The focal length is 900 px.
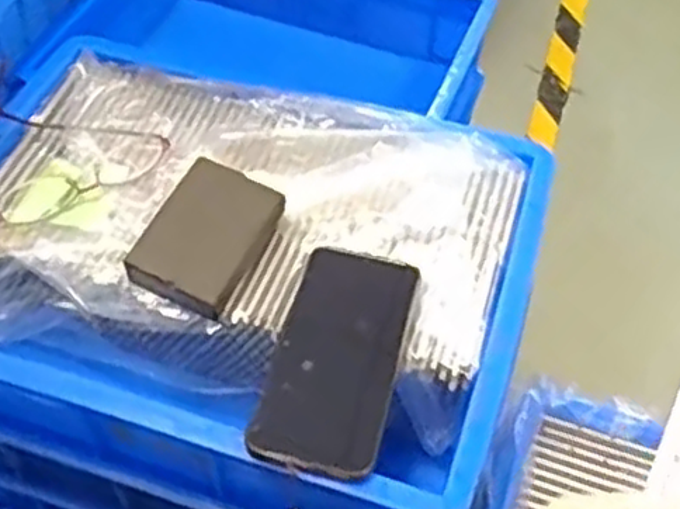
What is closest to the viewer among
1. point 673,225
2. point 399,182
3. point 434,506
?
point 434,506

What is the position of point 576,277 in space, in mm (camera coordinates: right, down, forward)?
(305, 30, 1162)

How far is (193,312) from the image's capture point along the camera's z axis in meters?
0.597

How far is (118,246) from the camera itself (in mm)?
630

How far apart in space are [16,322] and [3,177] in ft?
0.352

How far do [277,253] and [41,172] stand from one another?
184mm

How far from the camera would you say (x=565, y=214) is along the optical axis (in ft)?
3.984

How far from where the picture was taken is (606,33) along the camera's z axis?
136.2cm

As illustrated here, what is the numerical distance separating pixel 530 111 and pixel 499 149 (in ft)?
1.968

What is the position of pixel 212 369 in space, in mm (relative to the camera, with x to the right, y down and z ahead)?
(-91, 82, 646)

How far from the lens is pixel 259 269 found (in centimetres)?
62.4

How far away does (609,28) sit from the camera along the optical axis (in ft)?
4.488

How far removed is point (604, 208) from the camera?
1.220m

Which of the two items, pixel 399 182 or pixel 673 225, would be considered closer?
pixel 399 182

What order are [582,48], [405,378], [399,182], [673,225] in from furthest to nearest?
[582,48] → [673,225] → [399,182] → [405,378]

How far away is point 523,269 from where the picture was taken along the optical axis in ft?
2.026

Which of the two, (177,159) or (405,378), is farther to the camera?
(177,159)

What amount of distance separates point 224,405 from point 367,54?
51.9cm

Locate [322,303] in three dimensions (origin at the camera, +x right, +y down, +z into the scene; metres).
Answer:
(-0.011, 0.031, 0.586)

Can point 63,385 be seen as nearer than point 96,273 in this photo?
Yes

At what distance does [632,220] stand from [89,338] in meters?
0.814

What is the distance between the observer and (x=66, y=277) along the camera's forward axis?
0.610m

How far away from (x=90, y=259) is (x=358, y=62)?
1.593 feet
